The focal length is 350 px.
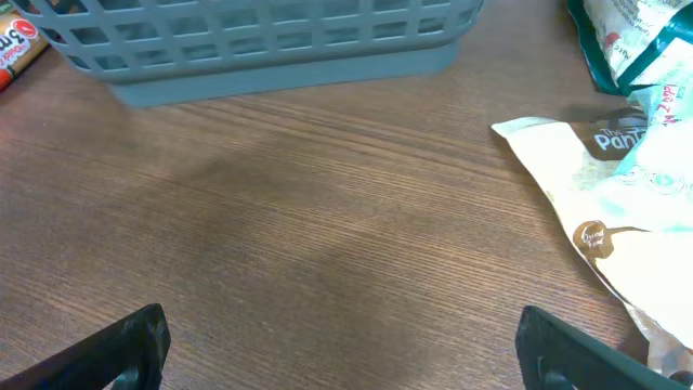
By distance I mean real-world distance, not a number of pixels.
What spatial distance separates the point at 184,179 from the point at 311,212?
4.11 inches

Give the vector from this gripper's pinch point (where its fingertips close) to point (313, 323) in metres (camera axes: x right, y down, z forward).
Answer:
(-0.016, 0.037, 0.101)

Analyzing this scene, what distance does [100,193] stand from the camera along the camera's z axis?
0.860ft

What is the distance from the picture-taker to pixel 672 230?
17.6 centimetres

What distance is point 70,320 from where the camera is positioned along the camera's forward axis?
20.5 cm

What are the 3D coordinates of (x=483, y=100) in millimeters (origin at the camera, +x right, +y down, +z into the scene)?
(118, -79, 295)

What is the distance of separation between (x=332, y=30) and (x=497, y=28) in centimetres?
19.3

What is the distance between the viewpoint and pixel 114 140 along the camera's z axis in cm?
29.6

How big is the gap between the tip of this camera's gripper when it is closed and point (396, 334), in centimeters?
10.7

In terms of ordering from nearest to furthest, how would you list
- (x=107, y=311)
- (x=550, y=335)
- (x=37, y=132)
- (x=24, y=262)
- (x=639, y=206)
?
(x=550, y=335) < (x=639, y=206) < (x=107, y=311) < (x=24, y=262) < (x=37, y=132)

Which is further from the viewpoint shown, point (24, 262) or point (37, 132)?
point (37, 132)

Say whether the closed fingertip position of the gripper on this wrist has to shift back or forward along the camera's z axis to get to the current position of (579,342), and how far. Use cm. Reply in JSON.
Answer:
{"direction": "back", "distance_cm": 2.3}

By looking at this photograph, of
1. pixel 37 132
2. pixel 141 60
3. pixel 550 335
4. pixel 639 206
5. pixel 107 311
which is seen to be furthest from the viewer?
pixel 37 132

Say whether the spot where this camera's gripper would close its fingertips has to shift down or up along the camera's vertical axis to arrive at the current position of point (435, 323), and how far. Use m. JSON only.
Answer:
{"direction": "down", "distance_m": 0.036}

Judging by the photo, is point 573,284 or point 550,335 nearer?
point 550,335

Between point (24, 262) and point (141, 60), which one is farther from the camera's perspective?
point (141, 60)

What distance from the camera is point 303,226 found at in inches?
9.18

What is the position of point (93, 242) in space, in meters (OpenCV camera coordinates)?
(-0.170, 0.033, 0.237)

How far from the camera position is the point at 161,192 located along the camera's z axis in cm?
25.9

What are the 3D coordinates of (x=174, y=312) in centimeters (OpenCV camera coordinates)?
(-9.8, 6.9, 20.4)

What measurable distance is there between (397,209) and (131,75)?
23.8 cm

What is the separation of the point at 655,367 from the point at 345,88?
0.905 ft

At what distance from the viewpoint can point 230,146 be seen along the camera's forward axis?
0.926 feet

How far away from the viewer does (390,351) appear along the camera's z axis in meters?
0.184

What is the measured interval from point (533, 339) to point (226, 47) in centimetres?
27.2

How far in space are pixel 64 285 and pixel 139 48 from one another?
17.3 centimetres

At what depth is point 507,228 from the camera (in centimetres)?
22.3
